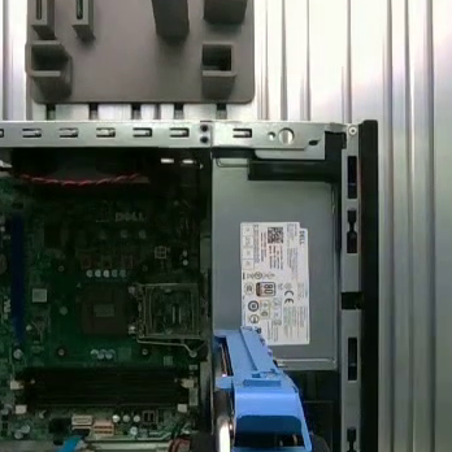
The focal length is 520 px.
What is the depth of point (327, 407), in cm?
32.6
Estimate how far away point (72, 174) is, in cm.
31.8
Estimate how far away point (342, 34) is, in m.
0.486
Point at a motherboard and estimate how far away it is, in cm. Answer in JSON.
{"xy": [69, 314], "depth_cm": 46.1}
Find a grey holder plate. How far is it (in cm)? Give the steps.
Location: (104, 3)
Edges: (29, 22), (252, 22)
Apparent size = 252 − 29 = 223 px
Physical size ≈ 20.0 cm
Depth = focal length × physical size / apparent size = 520 × 20.0 / 223 = 46.6 cm
